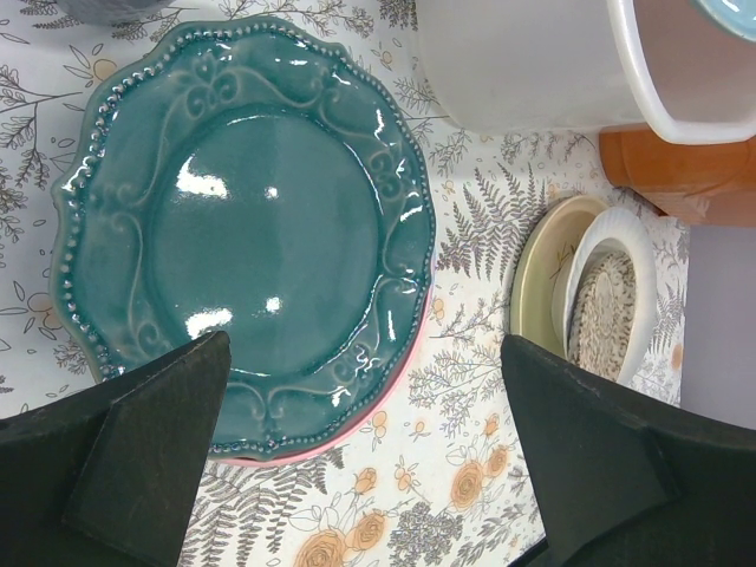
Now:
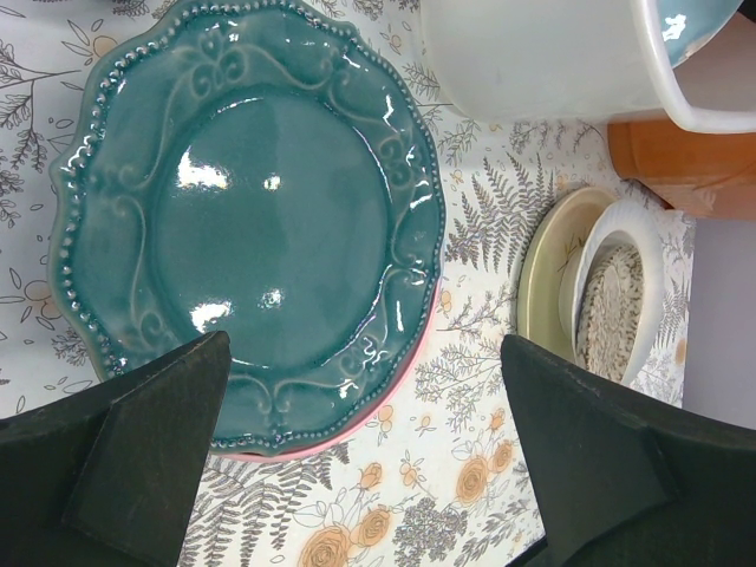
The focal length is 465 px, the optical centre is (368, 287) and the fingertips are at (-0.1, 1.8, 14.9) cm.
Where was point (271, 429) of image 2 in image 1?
[264, 434]
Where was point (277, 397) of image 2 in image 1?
[270, 404]
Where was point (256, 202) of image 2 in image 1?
[250, 216]
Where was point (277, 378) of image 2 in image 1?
[270, 385]
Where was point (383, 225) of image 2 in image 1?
[374, 235]
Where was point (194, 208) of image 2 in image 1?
[189, 222]
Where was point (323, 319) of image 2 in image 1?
[316, 327]
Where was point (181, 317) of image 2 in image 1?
[177, 327]
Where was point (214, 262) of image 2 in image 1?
[209, 274]
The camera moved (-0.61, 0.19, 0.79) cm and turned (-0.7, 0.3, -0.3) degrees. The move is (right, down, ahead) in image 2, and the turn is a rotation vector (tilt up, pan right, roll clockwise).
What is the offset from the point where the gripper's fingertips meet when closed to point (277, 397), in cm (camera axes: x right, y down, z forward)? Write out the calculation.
Match in image 1: (270, 404)
Lens distortion: small, but the shift is too small to rely on once the turn is undone
Estimated depth: about 22.3 cm
Right of the camera = (x - centre x) * depth / focal length = (277 - 368) * 22.3 / 465 = -4.4 cm
Down from the camera = (y - centre y) * depth / focal length = (397 - 287) * 22.3 / 465 = 5.3 cm
Offset = (right, down, depth) - fingertips = (-4.4, 5.3, 22.3) - (-0.1, 1.8, 14.9) = (-4.3, 3.5, 7.4) cm
Would closing now pinch that exact spot? no
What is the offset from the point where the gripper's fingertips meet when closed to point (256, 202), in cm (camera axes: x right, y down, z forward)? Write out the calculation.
Match in image 1: (250, 216)
Lens distortion: small
With the camera's turn undone = (250, 216) rotated by (0.7, -0.3, 0.3) degrees = (248, 209)
Parallax in x = 248 - 256 = -8 px, too small to triangulate
Estimated depth: about 21.2 cm
Right of the camera = (x - centre x) * depth / focal length = (256 - 368) * 21.2 / 465 = -5.1 cm
Down from the camera = (y - centre y) * depth / focal length = (202 - 287) * 21.2 / 465 = -3.9 cm
Offset = (right, down, depth) - fingertips = (-5.1, -3.9, 21.2) - (-0.1, 1.8, 14.9) = (-5.0, -5.7, 6.3) cm
Would closing now pinch that exact spot? no
